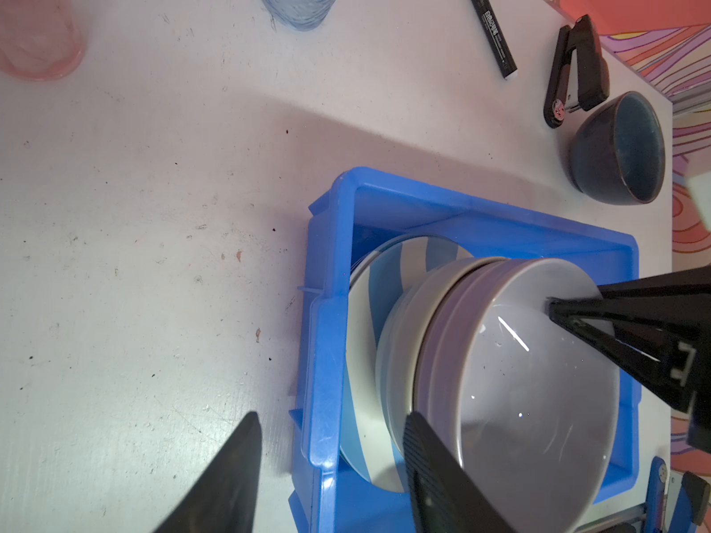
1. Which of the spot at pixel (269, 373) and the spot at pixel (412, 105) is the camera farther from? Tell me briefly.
Looks like the spot at pixel (412, 105).
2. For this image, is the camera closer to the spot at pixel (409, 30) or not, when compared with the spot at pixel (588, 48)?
Yes
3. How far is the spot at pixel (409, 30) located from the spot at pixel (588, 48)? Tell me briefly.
Somewhere around 276 mm.
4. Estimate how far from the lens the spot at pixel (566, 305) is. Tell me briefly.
About 222 mm.
